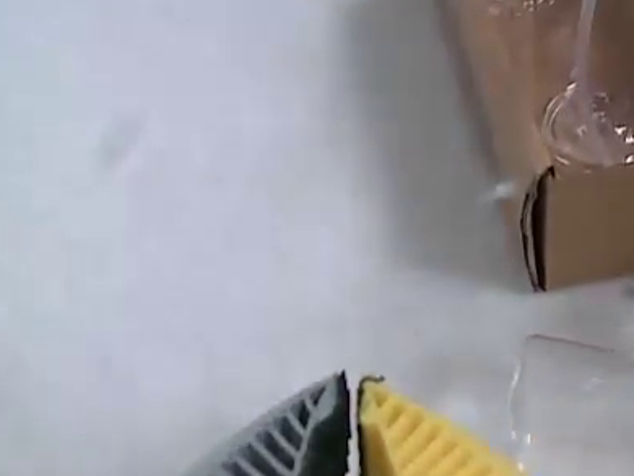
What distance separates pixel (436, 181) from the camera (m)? Depth: 0.262 m.
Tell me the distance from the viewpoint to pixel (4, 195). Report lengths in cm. Maybe 31.9 cm.
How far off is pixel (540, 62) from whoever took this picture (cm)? It's roughly 27.2 cm from the lens.
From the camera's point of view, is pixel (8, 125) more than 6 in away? Yes.
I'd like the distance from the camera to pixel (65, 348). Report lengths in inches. Maybe 10.5 in.
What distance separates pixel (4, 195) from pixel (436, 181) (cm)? Around 18.0 cm.
